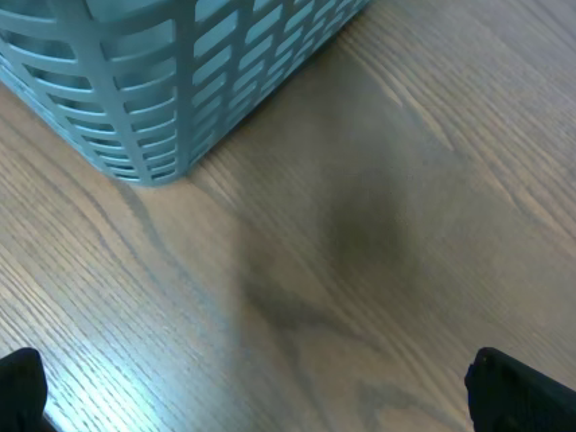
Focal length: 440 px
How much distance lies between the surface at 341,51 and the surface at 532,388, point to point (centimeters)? 38.5 centimeters or so.
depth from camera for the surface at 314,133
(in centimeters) About 38.6 centimeters from the camera.
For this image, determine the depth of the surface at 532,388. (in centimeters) Roughly 7.8 centimeters from the viewpoint.
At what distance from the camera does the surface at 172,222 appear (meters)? About 0.340 meters from the camera.
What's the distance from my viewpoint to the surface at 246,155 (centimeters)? That's 36.8 centimeters.
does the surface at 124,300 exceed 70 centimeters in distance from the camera No.
